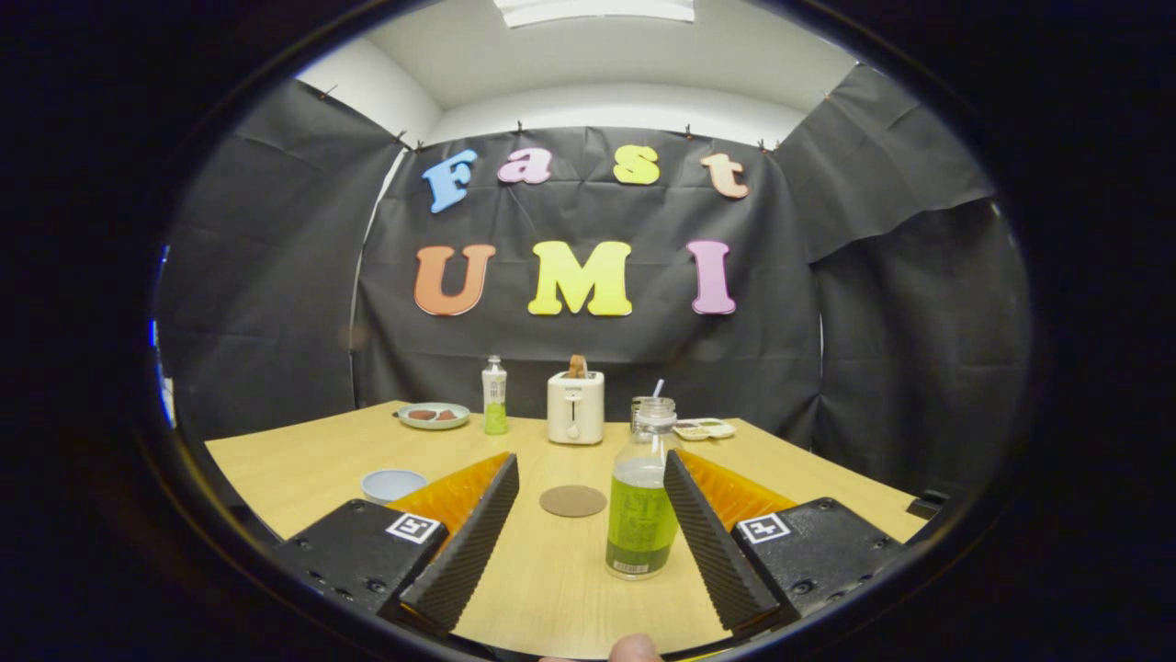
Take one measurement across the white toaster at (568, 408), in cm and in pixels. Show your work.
Physical size ≈ 12.3 cm
Opposite edges: (547, 408), (603, 408)
Size in pixels = 603 − 547 = 56 px
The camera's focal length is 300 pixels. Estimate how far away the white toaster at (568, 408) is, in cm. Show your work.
Depth = focal length × physical size / size in pixels = 300 × 12.3 / 56 = 65.9 cm
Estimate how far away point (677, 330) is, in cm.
92.7
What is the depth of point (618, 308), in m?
0.944
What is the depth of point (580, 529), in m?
0.282
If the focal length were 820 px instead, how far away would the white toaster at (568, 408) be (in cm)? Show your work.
Depth = focal length × physical size / size in pixels = 820 × 12.3 / 56 = 180.1 cm
